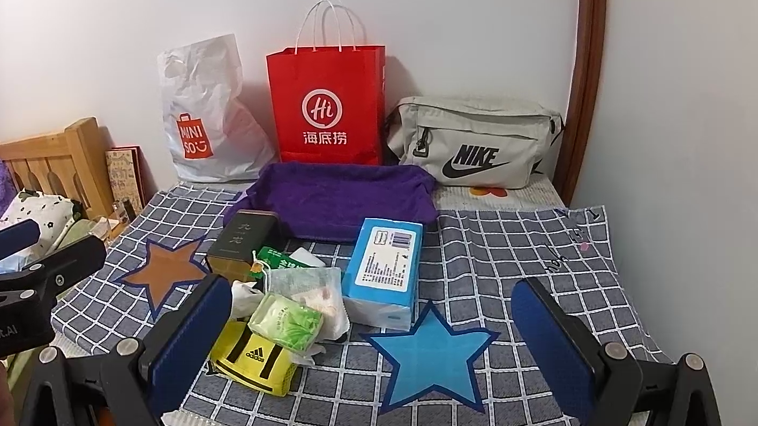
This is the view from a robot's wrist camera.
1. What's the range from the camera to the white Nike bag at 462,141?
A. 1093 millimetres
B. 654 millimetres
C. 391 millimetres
B
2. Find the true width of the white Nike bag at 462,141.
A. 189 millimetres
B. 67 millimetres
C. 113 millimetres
A
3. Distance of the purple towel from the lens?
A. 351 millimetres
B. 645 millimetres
B
